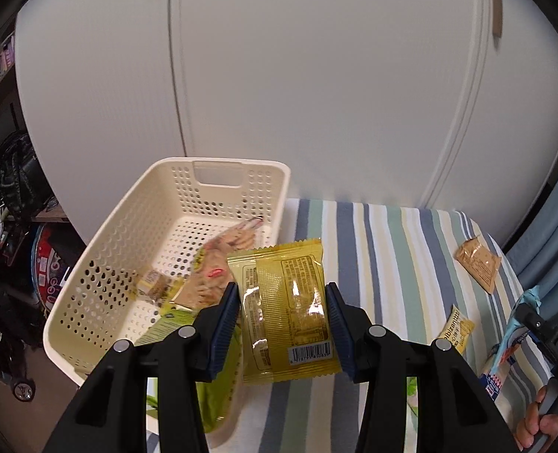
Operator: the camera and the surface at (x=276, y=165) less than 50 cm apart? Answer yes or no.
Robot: yes
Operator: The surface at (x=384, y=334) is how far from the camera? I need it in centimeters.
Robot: Looks like 7.0 cm.
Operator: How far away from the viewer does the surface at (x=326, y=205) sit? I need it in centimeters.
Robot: The camera is 37.3 cm from the surface at (x=326, y=205).
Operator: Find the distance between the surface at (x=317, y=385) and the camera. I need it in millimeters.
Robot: Close to 188 mm.
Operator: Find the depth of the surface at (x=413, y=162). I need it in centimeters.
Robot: Maybe 31.8 cm.
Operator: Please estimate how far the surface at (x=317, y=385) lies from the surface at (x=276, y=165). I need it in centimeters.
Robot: Approximately 24.8 cm.
